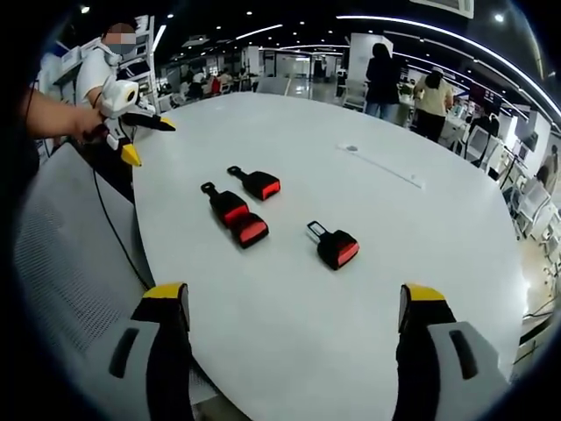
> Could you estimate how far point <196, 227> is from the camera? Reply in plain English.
31.6 cm from the camera.
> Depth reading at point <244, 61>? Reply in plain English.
Maybe 414.2 cm.
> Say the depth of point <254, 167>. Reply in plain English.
Looks like 47.5 cm.
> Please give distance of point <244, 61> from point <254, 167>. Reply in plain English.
~576.4 cm
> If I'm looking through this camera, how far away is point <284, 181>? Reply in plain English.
The depth is 42.6 cm.
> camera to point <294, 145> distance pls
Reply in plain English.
Roughly 59.2 cm from the viewpoint.
